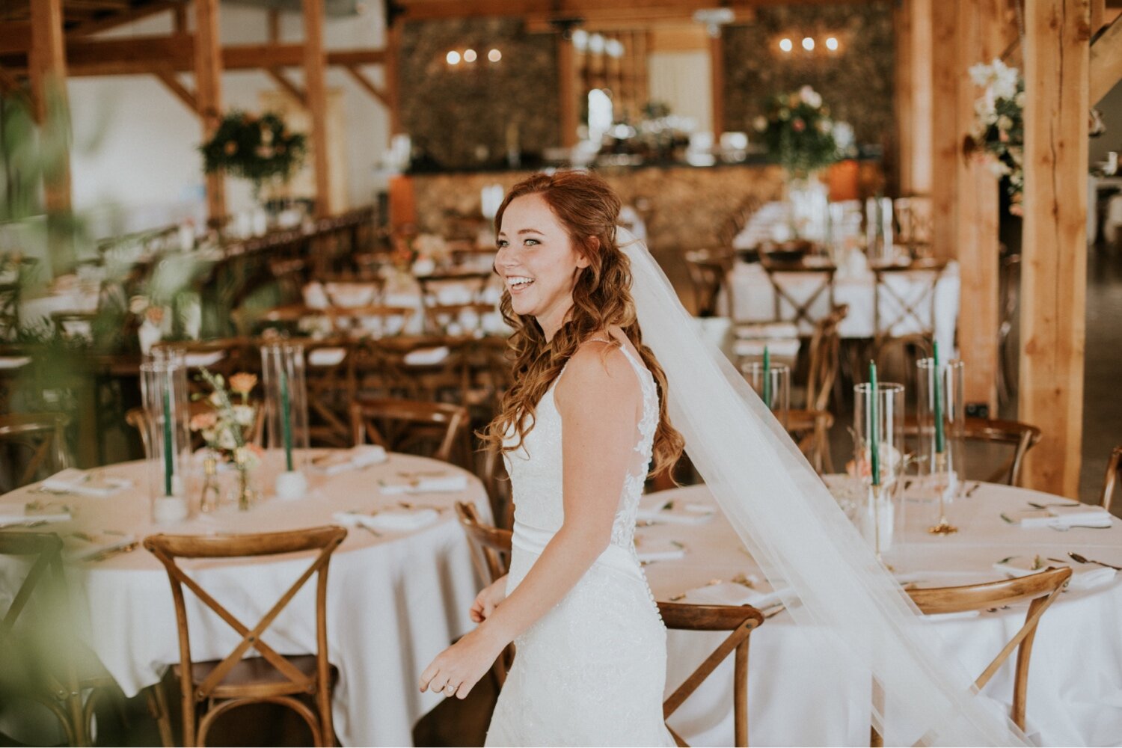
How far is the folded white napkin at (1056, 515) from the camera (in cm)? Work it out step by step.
Edges: (1002, 518), (1111, 515)
Real size ≈ 27.6 cm
Apparent size = sqrt((1111 - 1002)^2 + (518 - 515)^2) = 109 px
Focal length ≈ 1260 px
Depth = focal length * real size / apparent size = 1260 * 27.6 / 109 = 319.0 cm
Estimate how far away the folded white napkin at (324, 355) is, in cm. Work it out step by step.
Edges: (307, 357), (346, 356)
Real size ≈ 20.0 cm
Apparent size = sqrt((346 - 307)^2 + (357 - 356)^2) = 39 px
Depth = focal length * real size / apparent size = 1260 * 20.0 / 39 = 646.2 cm
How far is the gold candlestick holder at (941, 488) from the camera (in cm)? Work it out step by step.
Edges: (943, 450), (943, 535)
Real size ≈ 21.4 cm
Apparent size = 535 - 450 = 85 px
Depth = focal length * real size / apparent size = 1260 * 21.4 / 85 = 317.2 cm
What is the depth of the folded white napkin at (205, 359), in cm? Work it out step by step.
Edges: (185, 359), (225, 356)
Real size ≈ 21.0 cm
Apparent size = sqrt((225 - 185)^2 + (359 - 356)^2) = 40 px
Depth = focal length * real size / apparent size = 1260 * 21.0 / 40 = 661.5 cm
